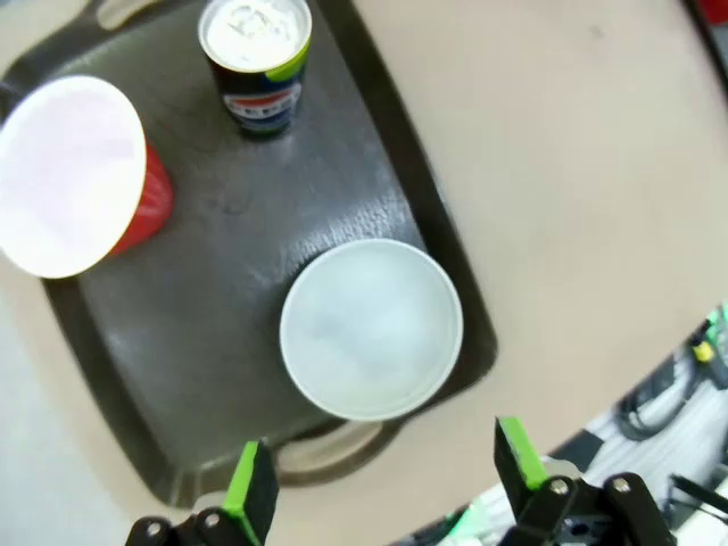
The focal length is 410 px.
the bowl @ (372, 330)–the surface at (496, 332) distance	11.8 cm
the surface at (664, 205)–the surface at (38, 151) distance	53.5 cm
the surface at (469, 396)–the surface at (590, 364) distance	13.8 cm
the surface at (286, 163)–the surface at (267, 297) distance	9.9 cm
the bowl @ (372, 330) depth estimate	28.9 cm
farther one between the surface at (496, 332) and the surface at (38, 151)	the surface at (496, 332)
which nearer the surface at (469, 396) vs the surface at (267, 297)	the surface at (267, 297)
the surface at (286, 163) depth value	28.8 cm
